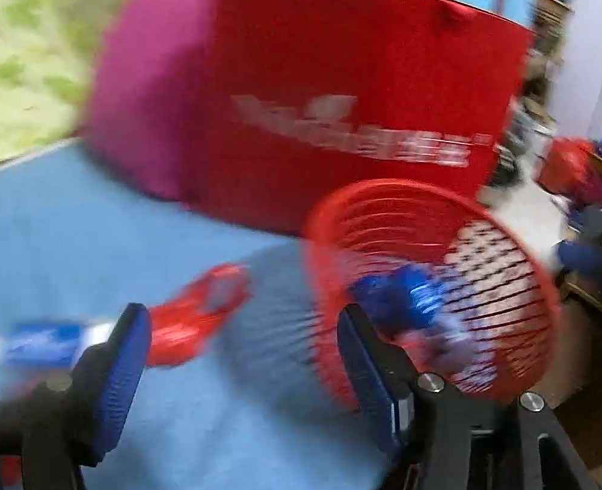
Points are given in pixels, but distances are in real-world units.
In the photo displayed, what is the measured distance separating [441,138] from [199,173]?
28.7 cm

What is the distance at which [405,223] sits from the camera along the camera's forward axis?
1.273 ft

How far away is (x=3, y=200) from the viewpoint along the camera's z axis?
461 millimetres

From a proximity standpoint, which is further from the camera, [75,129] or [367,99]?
[75,129]

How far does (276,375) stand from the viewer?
331 mm

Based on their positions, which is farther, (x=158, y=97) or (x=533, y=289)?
(x=158, y=97)

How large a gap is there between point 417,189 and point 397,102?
94mm

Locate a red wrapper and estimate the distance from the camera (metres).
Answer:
[201, 315], 0.333 metres

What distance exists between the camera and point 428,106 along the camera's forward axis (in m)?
0.318

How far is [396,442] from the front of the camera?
0.236 feet

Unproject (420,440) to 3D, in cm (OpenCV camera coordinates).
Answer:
(2.8, 4.3, 7.0)

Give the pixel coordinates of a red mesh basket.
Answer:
(403,229)

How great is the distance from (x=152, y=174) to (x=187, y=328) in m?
0.272

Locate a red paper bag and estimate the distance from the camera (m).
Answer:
[363, 104], 0.319 m

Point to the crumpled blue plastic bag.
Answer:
[405, 294]

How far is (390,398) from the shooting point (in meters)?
0.079

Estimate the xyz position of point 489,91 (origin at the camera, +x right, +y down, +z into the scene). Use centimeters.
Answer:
(19.4, -14.4, 31.0)

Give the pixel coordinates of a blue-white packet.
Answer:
(50,342)

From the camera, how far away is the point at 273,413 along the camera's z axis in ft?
0.989

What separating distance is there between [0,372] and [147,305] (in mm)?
181

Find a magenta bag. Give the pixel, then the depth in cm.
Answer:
[147, 104], 43.8 cm

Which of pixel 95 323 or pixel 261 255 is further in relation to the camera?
pixel 261 255

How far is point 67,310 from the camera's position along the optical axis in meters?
0.334
